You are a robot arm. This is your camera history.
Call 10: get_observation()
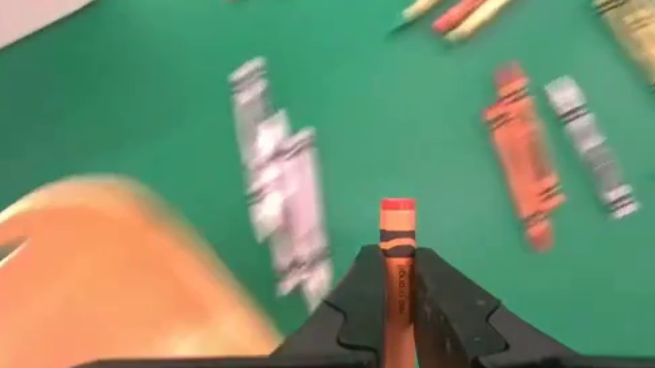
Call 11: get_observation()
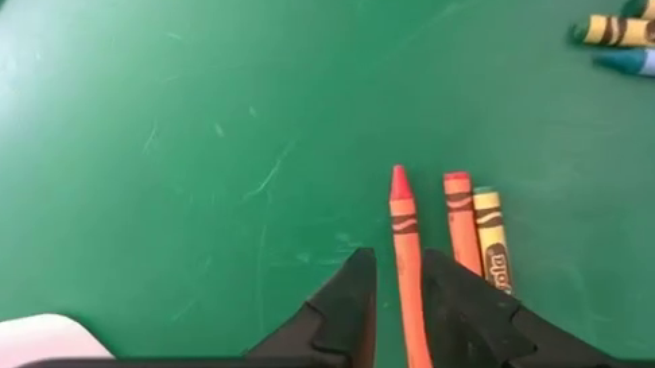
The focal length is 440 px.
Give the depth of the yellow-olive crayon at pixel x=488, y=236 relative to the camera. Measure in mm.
140
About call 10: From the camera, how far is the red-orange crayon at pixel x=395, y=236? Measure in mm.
98
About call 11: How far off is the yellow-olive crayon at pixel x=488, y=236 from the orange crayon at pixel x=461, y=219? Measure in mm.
10
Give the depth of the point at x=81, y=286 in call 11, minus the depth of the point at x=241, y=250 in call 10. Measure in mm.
-60
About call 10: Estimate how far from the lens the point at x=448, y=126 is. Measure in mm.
255
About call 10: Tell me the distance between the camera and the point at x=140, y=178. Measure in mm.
240
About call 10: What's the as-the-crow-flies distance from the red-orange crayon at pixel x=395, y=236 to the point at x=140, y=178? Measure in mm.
183
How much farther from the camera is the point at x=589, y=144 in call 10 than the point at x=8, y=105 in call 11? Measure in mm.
73
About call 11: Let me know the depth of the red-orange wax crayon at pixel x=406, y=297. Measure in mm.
145
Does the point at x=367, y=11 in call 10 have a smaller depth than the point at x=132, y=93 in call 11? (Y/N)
N
